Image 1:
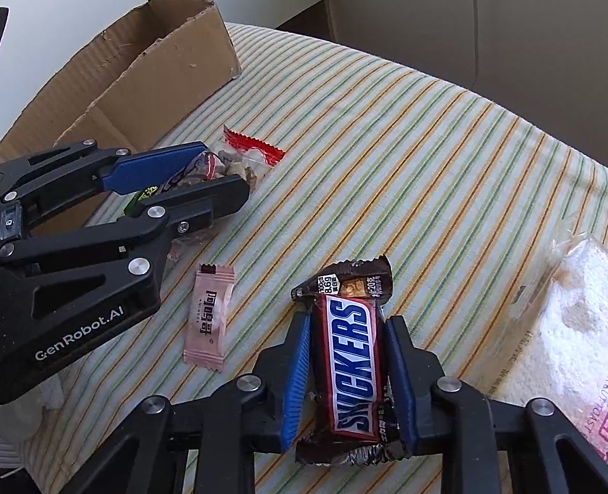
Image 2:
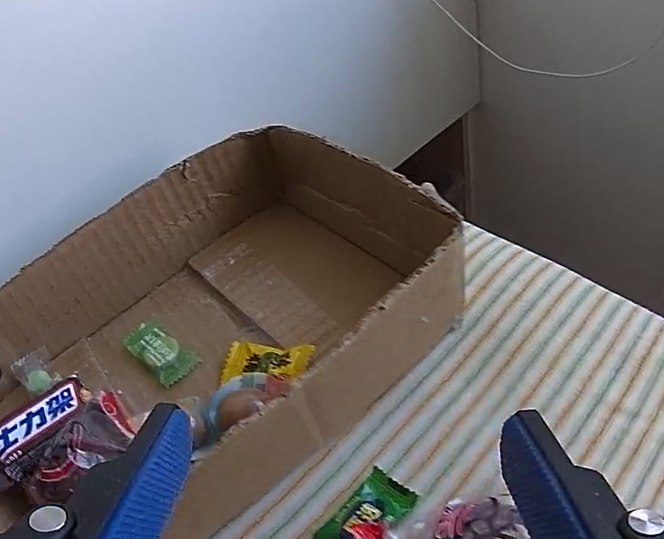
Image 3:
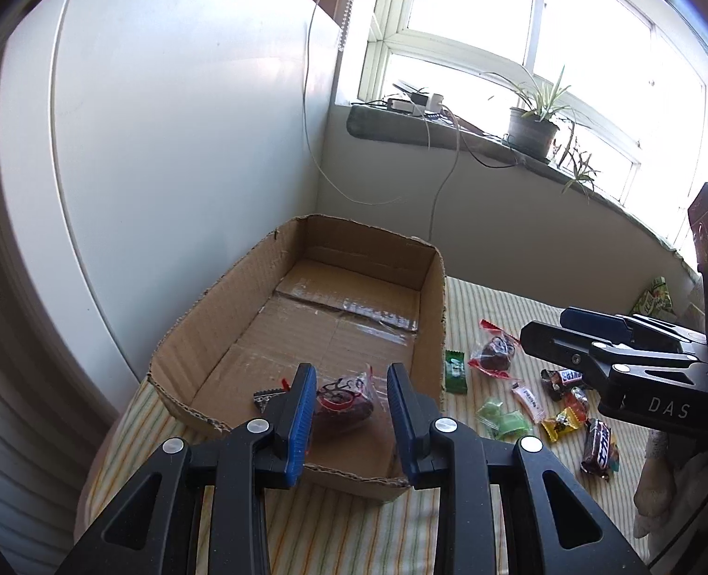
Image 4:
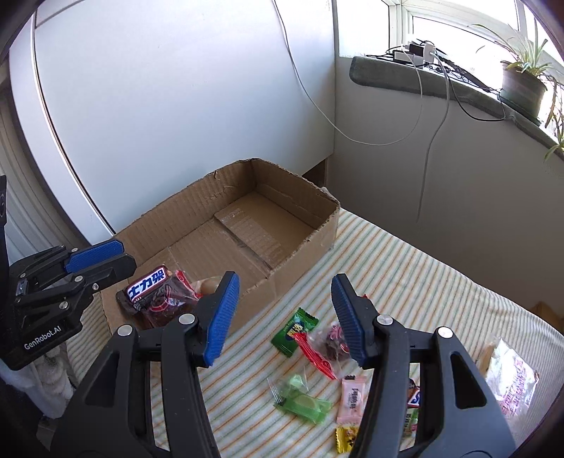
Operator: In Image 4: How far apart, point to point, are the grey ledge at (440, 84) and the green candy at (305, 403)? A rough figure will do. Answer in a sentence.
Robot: A string stretched from the grey ledge at (440, 84) to the green candy at (305, 403) would measure 58 cm.
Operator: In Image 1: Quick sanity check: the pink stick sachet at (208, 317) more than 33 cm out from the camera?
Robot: no
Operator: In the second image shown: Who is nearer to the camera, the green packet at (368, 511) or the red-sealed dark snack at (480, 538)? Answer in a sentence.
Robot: Of the green packet at (368, 511) and the red-sealed dark snack at (480, 538), the camera is closer to the red-sealed dark snack.
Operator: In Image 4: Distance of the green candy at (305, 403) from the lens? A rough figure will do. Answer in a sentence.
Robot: Looking through the camera, the green candy at (305, 403) is about 14 cm away.
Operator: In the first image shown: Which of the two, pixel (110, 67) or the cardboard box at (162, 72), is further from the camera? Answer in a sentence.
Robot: In terms of distance to the camera, between pixel (110, 67) and the cardboard box at (162, 72) the larger belongs to pixel (110, 67).
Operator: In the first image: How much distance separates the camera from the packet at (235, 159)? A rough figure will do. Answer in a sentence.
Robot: The camera's distance to the packet at (235, 159) comes out to 15 cm.
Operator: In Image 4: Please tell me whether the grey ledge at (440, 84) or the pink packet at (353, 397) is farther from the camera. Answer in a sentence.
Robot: Of the two, the grey ledge at (440, 84) and the pink packet at (353, 397), the farther is the grey ledge.
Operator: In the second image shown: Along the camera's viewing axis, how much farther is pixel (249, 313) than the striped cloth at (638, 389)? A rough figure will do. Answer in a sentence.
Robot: Depth-wise, pixel (249, 313) exceeds the striped cloth at (638, 389) by 7 cm.
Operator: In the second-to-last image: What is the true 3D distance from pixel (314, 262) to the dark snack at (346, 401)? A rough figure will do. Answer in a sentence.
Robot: Measured in 3D, the distance from pixel (314, 262) to the dark snack at (346, 401) is 21 cm.
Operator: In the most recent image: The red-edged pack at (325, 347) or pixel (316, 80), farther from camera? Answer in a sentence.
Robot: As for the red-edged pack at (325, 347) and pixel (316, 80), the farther away is pixel (316, 80).
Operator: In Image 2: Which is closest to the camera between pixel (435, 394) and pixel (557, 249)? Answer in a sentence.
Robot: Comparing pixel (435, 394) with pixel (557, 249), the nearer to the camera is pixel (435, 394).
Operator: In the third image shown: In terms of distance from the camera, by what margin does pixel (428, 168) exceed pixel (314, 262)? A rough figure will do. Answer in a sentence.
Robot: The difference in camera distance, pixel (428, 168) minus pixel (314, 262), is 26 cm.
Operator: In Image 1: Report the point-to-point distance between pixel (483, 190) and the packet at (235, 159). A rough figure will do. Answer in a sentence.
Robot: Pixel (483, 190) and the packet at (235, 159) are 12 cm apart.
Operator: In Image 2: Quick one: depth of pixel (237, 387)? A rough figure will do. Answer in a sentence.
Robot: The camera is separated from pixel (237, 387) by 24 cm.
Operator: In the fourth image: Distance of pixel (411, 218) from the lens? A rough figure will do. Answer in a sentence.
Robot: Measured from the camera, pixel (411, 218) is 56 cm away.
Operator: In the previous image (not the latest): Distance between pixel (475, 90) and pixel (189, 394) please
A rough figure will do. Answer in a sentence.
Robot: As the crow flies, pixel (475, 90) to pixel (189, 394) is 152 cm.
